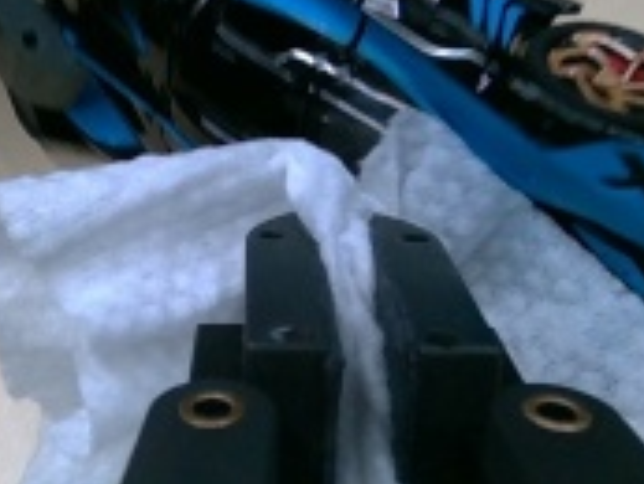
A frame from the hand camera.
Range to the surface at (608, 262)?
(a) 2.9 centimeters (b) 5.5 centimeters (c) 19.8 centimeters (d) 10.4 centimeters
d

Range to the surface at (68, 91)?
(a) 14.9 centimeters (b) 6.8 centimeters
a

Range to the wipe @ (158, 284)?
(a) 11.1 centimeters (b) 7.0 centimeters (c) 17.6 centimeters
a

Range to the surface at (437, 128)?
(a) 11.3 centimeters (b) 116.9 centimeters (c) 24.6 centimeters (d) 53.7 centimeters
a

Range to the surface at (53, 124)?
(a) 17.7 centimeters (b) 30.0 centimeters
a

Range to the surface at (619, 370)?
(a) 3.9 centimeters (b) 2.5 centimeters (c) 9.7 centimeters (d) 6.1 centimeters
c

